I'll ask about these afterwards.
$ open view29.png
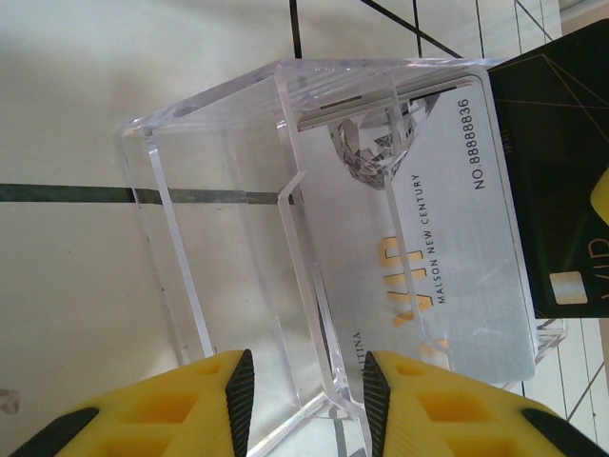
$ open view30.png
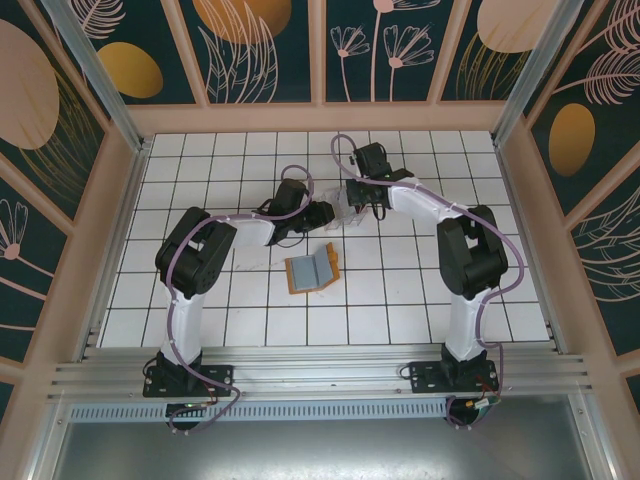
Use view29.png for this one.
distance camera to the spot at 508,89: 0.110 m
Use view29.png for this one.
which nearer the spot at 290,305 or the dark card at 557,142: The dark card at 557,142
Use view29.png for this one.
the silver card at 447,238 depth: 0.107 m
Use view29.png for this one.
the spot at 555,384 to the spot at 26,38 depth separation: 0.244 m
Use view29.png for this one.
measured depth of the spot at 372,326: 0.113 m
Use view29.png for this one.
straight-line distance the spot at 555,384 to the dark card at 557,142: 0.315 m
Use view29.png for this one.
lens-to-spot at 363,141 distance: 0.111 m
